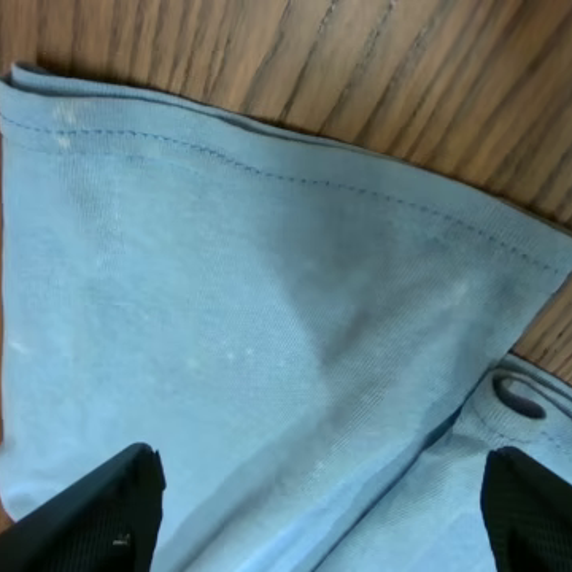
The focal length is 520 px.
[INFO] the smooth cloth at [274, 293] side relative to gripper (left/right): left
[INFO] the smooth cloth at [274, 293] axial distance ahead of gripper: 6 centimetres
